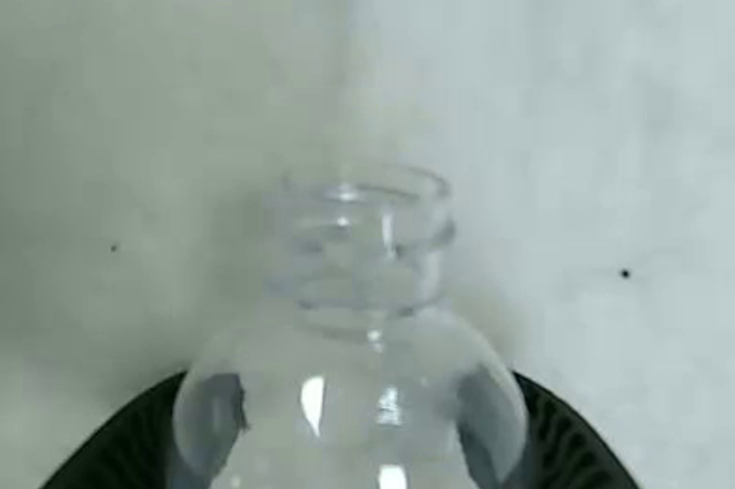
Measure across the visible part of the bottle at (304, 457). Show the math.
Physical size ≈ 4.6 cm
Endpoints: (177, 457), (522, 457)
Apparent size = 522 - 177 = 345 px
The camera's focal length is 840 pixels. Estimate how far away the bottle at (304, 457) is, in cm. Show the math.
Depth = focal length · physical size / apparent size = 840 · 4.6 / 345 = 11.2 cm
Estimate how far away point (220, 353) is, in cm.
12.2
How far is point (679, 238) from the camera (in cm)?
11.7
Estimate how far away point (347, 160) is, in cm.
11.3
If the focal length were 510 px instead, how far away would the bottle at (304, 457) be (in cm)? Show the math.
Depth = focal length · physical size / apparent size = 510 · 4.6 / 345 = 6.8 cm
